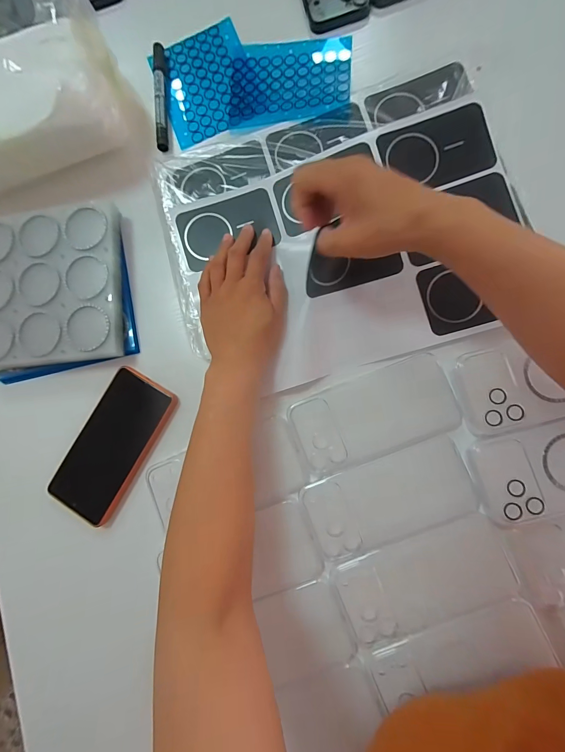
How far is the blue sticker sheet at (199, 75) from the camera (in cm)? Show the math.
Opposite edges: (229, 18), (181, 149)
True size across the view ≈ 17.4 cm
Size in the image = sqrt((229 - 181)^2 + (149 - 18)^2) = 140 px
Focal length ≈ 320 px
Depth = focal length * true size / size in the image = 320 * 17.4 / 140 = 39.8 cm
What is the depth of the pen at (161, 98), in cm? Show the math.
Opposite edges: (159, 42), (162, 152)
True size across the view ≈ 13.6 cm
Size in the image = sqrt((162 - 159)^2 + (152 - 42)^2) = 110 px
Depth = focal length * true size / size in the image = 320 * 13.6 / 110 = 39.6 cm
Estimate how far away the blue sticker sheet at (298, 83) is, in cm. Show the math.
Opposite edges: (231, 88), (351, 78)
True size across the view ≈ 14.2 cm
Size in the image = sqrt((351 - 231)^2 + (88 - 78)^2) = 120 px
Depth = focal length * true size / size in the image = 320 * 14.2 / 120 = 37.9 cm
